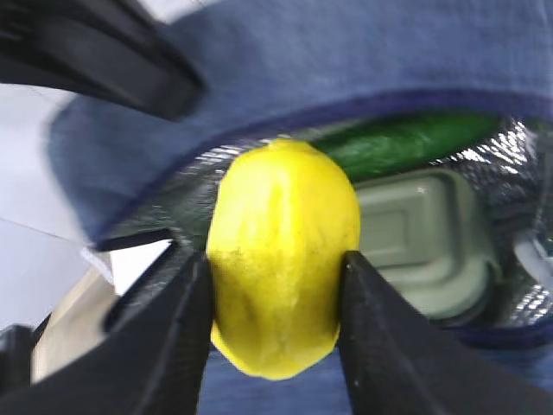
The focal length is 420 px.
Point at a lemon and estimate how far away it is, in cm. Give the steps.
Location: (287, 220)
Edge pixels: (207, 242), (339, 273)
Size in pixels = √((339 − 207)² + (273 − 242)²) = 136 px
Physical size ≈ 3.6 cm
Depth = focal length × physical size ÷ size in pixels = 420 × 3.6 ÷ 136 = 11.1 cm
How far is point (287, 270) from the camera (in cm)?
10.3
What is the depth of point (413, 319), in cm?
8.4
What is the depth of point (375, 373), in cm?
8.5
